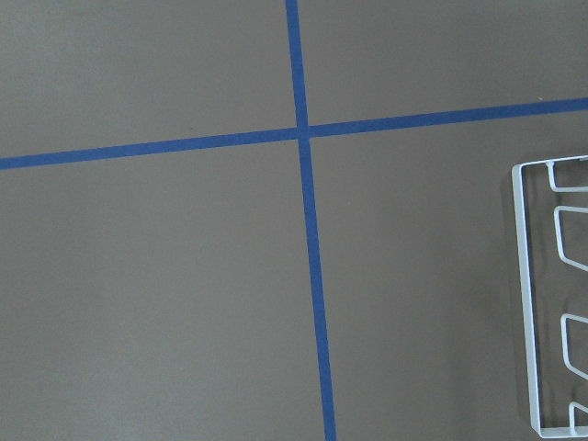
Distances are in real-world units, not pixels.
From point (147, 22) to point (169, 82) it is 56 mm.
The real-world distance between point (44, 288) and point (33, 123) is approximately 153 mm.
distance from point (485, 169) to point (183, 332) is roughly 301 mm
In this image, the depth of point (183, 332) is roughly 388 mm.
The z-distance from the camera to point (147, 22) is 374 mm.
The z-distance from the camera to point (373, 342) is 374 mm.
